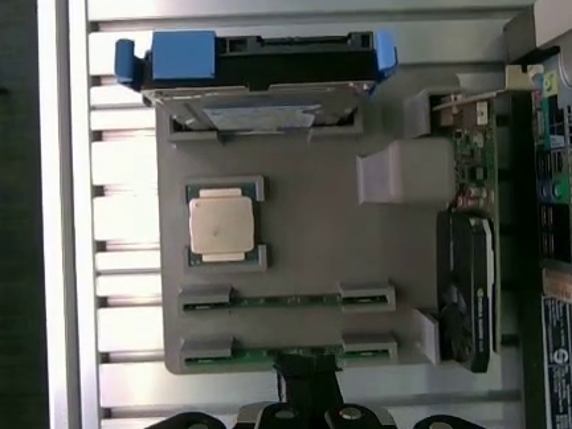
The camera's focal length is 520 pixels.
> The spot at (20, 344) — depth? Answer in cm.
123.1 cm.
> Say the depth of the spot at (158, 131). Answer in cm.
36.8 cm.
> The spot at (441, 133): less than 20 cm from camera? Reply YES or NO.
NO.
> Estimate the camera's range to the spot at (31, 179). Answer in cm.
122.3 cm.
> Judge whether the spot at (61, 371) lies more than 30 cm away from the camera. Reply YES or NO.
YES.
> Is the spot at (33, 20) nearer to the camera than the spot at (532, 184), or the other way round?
The spot at (532, 184).
